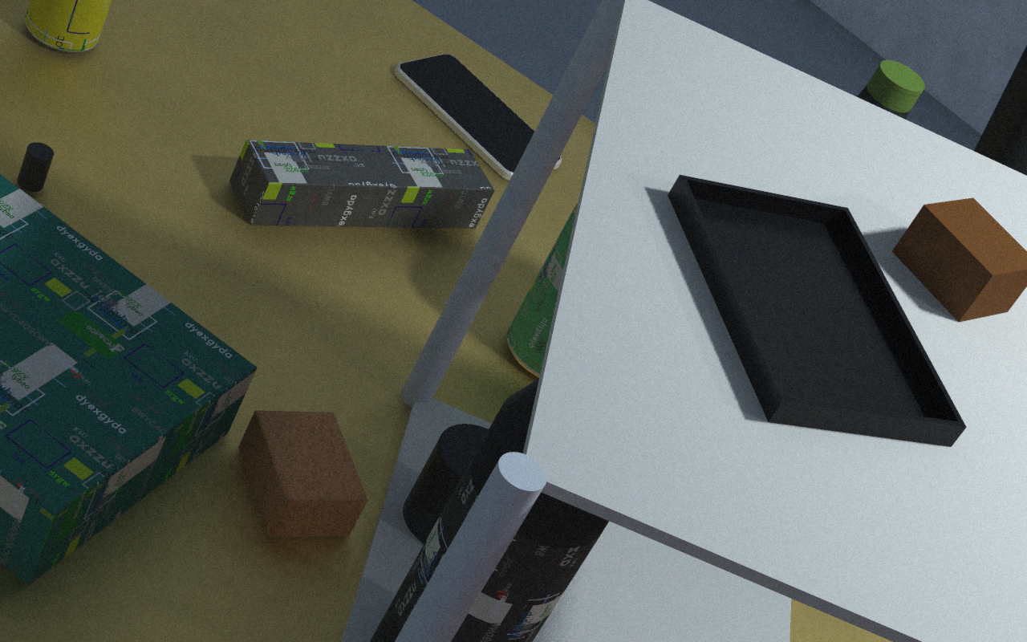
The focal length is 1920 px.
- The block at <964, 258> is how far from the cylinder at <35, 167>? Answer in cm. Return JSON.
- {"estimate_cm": 60.5}
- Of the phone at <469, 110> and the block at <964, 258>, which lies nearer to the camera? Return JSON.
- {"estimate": "block"}
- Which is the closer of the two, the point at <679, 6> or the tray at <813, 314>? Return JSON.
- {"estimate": "tray at <813, 314>"}
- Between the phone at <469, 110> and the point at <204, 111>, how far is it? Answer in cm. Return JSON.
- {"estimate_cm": 22.8}
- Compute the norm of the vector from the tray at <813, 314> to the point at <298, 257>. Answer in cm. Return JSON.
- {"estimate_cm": 50.7}
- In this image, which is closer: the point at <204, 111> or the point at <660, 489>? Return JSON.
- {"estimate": "point at <660, 489>"}
